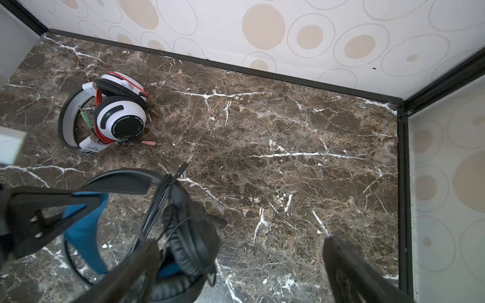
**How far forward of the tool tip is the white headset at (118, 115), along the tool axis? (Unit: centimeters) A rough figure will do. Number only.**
29

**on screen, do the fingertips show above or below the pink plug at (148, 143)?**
below

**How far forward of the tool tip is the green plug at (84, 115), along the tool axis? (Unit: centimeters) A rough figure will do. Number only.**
28

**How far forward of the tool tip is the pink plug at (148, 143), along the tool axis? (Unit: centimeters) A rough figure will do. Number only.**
33

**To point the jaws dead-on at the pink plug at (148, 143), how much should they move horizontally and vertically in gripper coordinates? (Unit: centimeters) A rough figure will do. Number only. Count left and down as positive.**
[23, 9]

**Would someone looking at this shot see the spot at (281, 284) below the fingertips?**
yes

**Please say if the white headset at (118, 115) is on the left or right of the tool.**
left

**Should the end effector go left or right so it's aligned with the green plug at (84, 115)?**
left

